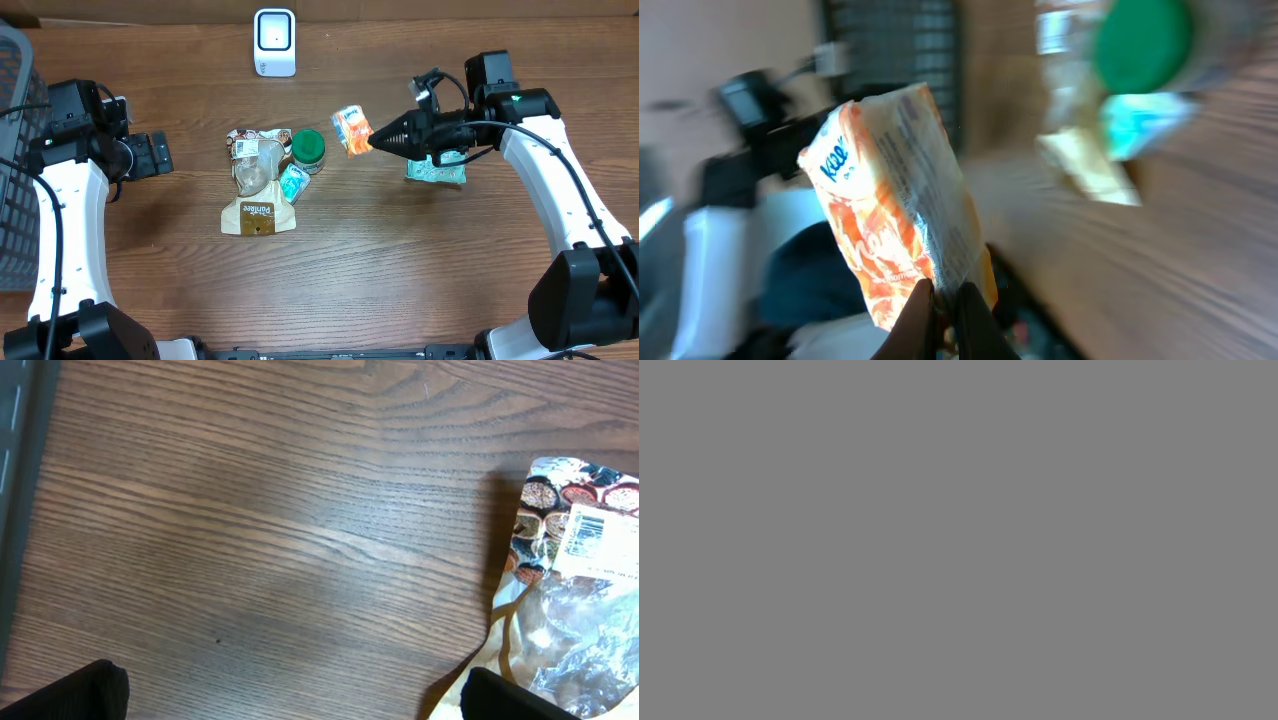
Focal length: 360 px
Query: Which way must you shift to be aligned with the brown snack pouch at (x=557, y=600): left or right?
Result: right
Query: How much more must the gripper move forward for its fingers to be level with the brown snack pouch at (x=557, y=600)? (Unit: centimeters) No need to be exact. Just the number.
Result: 12
